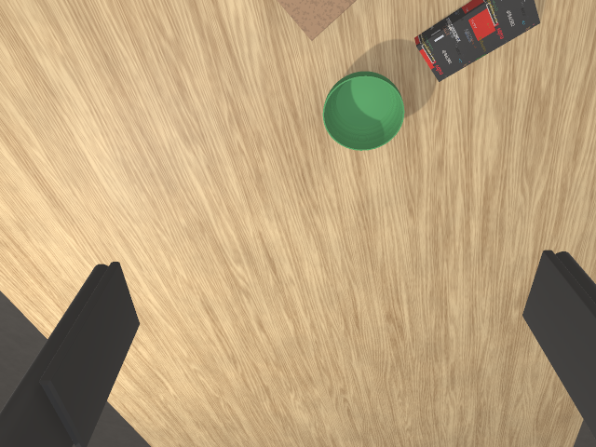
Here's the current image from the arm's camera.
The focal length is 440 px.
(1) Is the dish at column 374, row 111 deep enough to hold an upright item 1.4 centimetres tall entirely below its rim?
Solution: yes
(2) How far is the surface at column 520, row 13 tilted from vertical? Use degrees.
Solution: 65 degrees
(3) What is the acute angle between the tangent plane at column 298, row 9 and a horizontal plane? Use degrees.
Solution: 0 degrees
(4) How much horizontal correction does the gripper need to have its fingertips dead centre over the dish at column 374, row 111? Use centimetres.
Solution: 10.4 centimetres
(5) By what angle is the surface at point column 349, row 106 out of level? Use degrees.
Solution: 0 degrees
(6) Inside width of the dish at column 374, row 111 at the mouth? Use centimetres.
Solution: 7.2 centimetres
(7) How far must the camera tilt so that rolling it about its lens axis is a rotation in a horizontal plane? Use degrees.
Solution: 41 degrees
